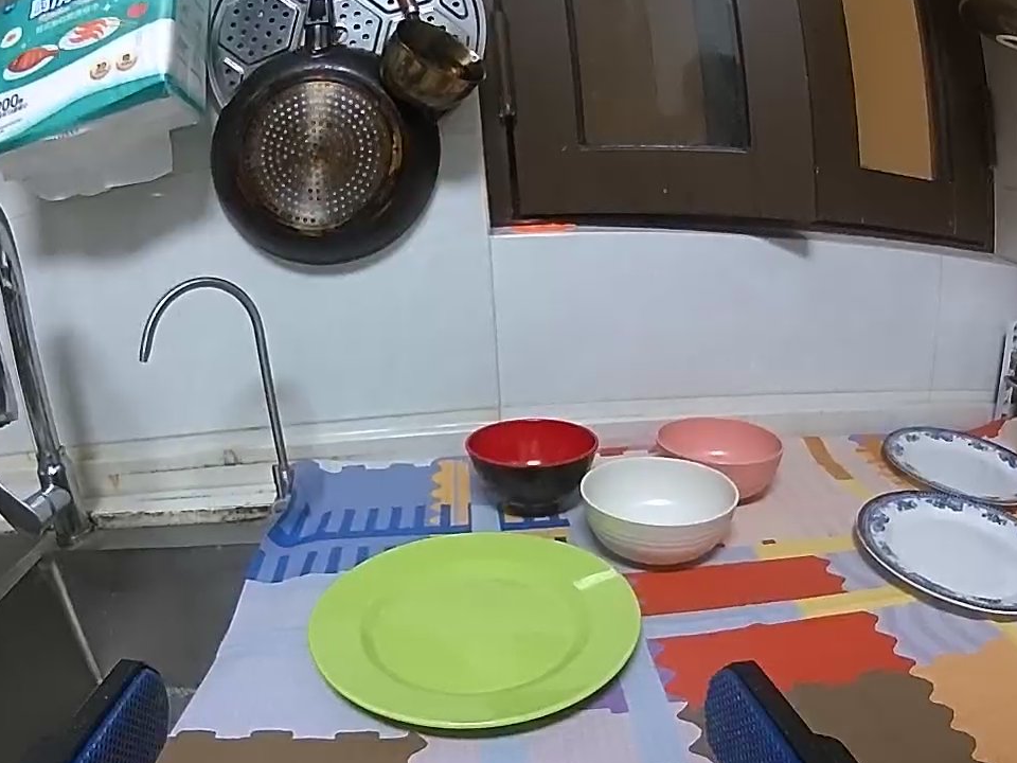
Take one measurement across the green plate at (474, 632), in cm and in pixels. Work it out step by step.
Physical span: about 21.2 cm
Edges: (309, 646), (641, 618)
Span in pixels = sqrt((641 - 309)^2 + (646 - 618)^2) = 333 px
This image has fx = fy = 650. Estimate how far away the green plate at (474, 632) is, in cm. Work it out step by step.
Depth = focal length * physical span / span in pixels = 650 * 21.2 / 333 = 41.4 cm
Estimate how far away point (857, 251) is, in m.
0.600
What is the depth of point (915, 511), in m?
0.492
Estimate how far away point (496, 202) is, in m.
0.657
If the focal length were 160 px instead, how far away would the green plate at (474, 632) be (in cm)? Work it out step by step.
Depth = focal length * physical span / span in pixels = 160 * 21.2 / 333 = 10.2 cm
